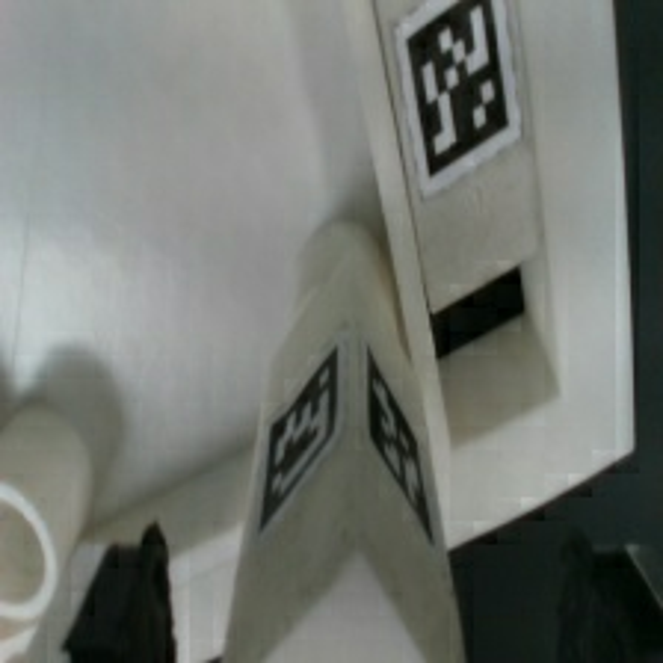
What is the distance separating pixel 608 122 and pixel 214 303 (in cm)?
11.7

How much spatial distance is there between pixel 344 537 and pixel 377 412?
0.027m

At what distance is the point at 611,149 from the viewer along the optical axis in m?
0.116

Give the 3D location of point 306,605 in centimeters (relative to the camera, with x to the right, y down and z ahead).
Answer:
(-0.4, 2.4, 7.0)

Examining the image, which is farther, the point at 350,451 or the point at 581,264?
the point at 581,264

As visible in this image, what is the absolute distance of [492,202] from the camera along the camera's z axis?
0.395 feet

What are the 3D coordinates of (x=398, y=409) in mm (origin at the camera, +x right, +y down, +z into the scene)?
(14, 11, 107)

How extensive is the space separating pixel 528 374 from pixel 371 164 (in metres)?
0.060

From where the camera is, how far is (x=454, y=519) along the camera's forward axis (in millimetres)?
145

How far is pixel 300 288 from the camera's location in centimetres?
14.2

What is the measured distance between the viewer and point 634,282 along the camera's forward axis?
6.16 inches

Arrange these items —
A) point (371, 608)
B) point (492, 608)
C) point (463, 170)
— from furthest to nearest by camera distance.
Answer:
point (492, 608)
point (463, 170)
point (371, 608)

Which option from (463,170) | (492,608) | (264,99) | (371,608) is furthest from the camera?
(492,608)

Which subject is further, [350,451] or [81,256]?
[81,256]

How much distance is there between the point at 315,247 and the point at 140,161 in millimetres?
55

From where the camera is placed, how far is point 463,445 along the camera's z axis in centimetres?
13.9

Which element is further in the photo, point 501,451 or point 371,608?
point 501,451

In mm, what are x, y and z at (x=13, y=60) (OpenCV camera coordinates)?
(-94, -44, 136)

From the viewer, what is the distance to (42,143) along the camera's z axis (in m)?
0.142

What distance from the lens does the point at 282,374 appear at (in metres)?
0.121

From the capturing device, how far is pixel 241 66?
0.448ft

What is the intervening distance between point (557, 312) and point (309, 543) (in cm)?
8.5

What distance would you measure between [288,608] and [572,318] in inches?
3.72
